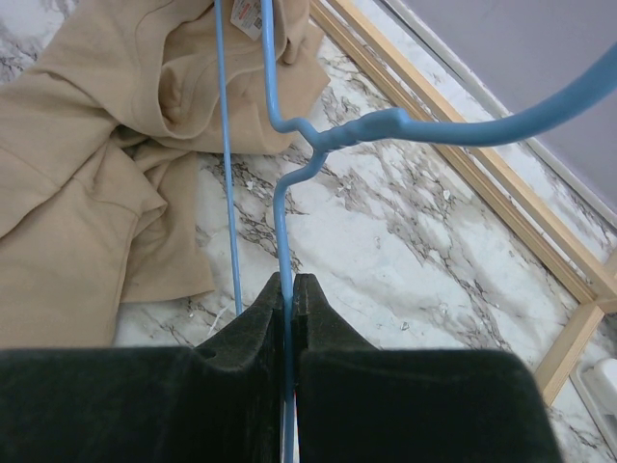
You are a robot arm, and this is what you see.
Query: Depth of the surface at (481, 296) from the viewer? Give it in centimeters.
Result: 36.4 centimeters
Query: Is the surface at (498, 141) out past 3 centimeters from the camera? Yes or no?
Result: yes
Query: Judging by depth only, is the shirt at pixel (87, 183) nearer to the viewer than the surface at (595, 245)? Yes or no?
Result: yes
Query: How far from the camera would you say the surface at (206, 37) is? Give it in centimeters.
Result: 28.0 centimeters
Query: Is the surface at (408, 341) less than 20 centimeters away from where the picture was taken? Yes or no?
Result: no
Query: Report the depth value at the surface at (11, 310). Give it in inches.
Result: 9.9 inches
